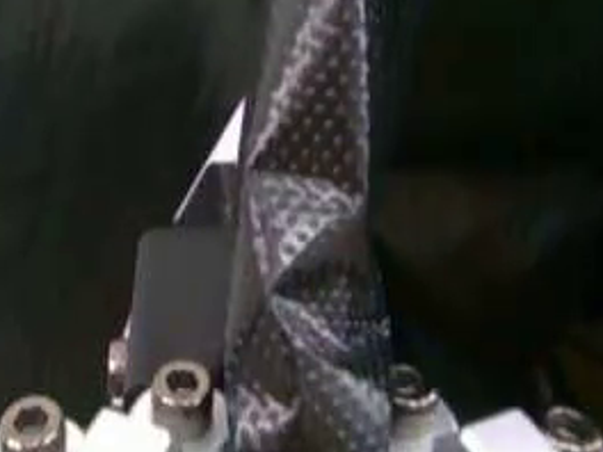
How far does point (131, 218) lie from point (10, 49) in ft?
0.323

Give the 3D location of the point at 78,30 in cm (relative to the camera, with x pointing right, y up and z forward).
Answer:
(-10.1, 6.7, 32.5)

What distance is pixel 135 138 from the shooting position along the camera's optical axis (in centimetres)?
36.3

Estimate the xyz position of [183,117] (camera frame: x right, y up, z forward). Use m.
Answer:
(-0.062, 0.042, 0.380)

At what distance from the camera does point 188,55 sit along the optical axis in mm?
371

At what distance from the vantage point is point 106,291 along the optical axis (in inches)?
14.84

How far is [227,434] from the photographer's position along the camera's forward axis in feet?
0.303

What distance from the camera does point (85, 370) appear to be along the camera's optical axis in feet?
1.251

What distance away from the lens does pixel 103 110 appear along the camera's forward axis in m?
0.345

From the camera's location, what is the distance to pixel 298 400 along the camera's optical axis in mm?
86

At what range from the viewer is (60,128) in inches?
12.91

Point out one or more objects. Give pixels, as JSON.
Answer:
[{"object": "film", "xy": [309, 320]}]
